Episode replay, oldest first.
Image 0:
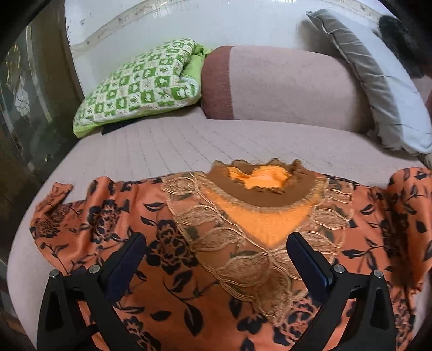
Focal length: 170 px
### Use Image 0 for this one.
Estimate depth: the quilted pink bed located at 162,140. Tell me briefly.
369 millimetres or so.

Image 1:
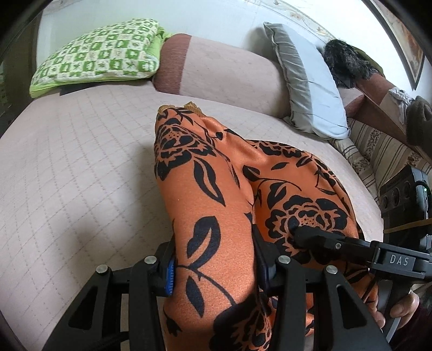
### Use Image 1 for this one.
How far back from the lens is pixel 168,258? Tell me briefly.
Maybe 77 millimetres.

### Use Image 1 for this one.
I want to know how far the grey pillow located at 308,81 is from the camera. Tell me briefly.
443 millimetres.

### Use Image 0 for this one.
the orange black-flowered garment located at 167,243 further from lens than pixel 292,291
yes

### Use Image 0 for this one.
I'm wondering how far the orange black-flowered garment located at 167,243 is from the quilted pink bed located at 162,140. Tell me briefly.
Somewhere around 267 millimetres.

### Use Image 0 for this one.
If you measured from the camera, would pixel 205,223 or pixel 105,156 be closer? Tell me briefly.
Pixel 205,223 is closer.

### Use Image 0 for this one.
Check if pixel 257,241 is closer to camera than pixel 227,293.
no

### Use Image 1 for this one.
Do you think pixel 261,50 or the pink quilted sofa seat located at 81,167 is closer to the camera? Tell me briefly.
Looks like the pink quilted sofa seat located at 81,167.

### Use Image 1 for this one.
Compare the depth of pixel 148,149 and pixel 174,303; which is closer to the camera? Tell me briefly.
Pretty sure it's pixel 174,303.

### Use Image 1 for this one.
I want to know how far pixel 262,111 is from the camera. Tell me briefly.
Somewhere near 590 millimetres.

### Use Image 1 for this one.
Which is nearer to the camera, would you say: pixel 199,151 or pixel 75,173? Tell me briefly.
I'd say pixel 199,151.

